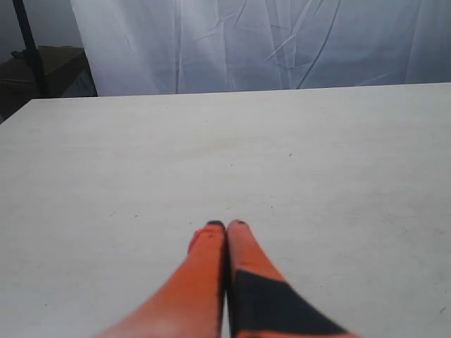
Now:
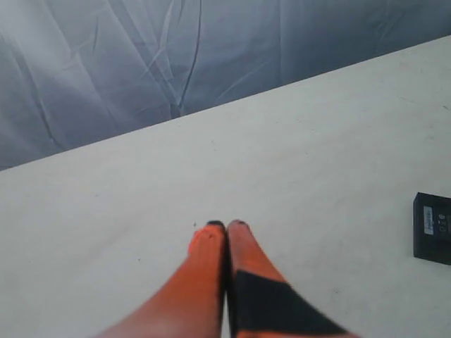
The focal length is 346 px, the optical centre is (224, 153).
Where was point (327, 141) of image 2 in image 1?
[450, 127]
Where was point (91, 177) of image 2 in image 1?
[205, 112]
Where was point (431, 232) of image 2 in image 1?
out of view
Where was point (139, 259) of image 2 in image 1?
[234, 166]
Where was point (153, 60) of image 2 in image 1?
[282, 45]
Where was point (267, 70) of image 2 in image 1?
[388, 81]
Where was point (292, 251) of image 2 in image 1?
[394, 194]
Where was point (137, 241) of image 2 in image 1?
[235, 155]
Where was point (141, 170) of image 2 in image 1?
[251, 115]
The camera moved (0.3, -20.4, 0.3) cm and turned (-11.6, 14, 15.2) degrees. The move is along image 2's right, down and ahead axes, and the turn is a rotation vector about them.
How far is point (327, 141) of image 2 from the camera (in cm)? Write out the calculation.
Match in image 1: (450, 127)
Lens distortion: small
Corrected for the turn = (450, 127) rotated by (11.6, -14, -15.2) degrees = (331, 17)
Parallax in y = 17 - 141 = -124 px
Pixels from centre = 17 - 153 = -136 px
Depth = (focal length · move down - pixels from centre · move ahead) / parallax = (346 · (-20.4) - (-136) · 0.3) / (-124) = (-7058.4 - (-40.8)) / (-124) = -7017.6 / (-124) = 56.6 cm
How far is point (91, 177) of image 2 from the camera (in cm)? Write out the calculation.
Match in image 1: (205, 112)
Lens distortion: small
Corrected for the turn = (205, 112) rotated by (11.6, -14, -15.2) degrees = (94, 54)
Parallax in y = 54 - 177 = -123 px
Pixels from centre = 54 - 153 = -99 px
Depth = (focal length · move down - pixels from centre · move ahead) / parallax = (346 · (-20.4) - (-99) · 0.3) / (-123) = (-7058.4 - (-29.7)) / (-123) = -7028.7 / (-123) = 57.1 cm
